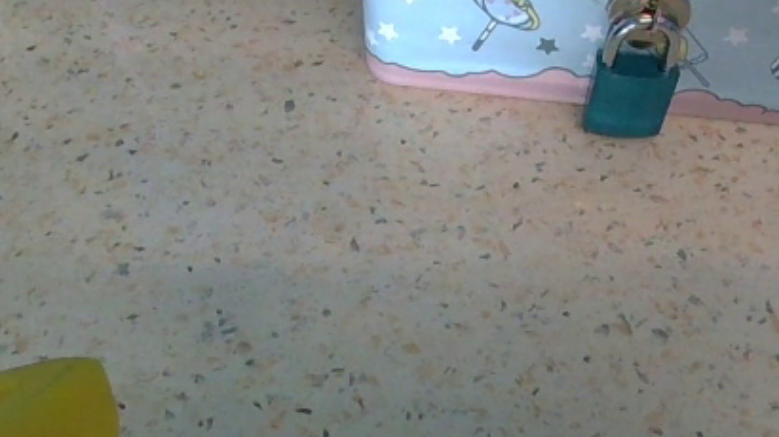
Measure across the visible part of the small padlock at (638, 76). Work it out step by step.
Actual span ≈ 2.4 cm
Opposite edges: (596, 67), (675, 85)
Apparent span = sqrt((675 - 596)^2 + (85 - 67)^2) = 81 px
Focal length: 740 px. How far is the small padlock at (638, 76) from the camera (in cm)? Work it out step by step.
Distance from the camera = focal length * actual span / apparent span = 740 * 2.4 / 81 = 21.9 cm
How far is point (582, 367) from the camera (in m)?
0.181
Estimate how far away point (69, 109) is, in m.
0.231
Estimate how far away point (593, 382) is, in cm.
17.8
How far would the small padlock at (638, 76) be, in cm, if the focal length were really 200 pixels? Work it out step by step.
Distance from the camera = focal length * actual span / apparent span = 200 * 2.4 / 81 = 5.9 cm
